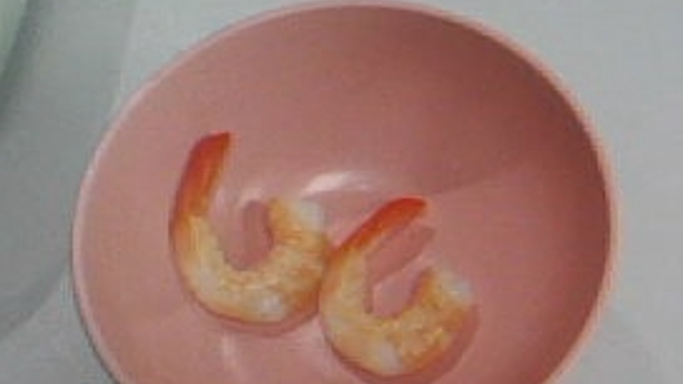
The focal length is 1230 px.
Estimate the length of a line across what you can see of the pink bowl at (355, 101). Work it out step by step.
Actual size ≈ 13.1 cm
Edge pixels: (74, 240), (613, 240)
Apparent size = 613 − 74 = 539 px
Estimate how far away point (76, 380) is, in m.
0.351
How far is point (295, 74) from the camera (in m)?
0.344
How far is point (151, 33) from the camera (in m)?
0.408
